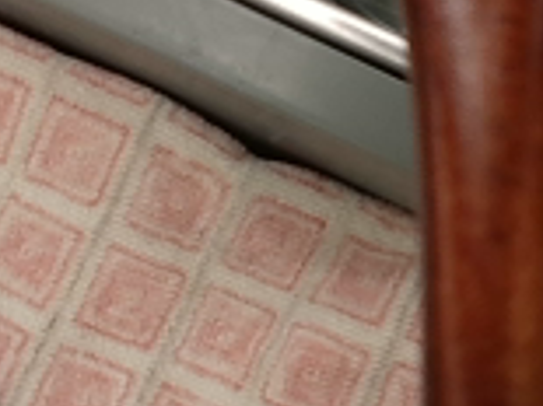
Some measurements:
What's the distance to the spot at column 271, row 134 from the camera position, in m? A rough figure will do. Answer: 0.22 m
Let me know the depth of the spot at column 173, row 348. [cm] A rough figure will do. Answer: 22 cm
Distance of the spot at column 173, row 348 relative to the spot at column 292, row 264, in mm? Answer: 30 mm
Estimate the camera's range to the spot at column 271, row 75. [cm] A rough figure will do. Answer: 20 cm
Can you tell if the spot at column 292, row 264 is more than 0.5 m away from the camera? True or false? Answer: False
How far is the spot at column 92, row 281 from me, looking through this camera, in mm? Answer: 220 mm
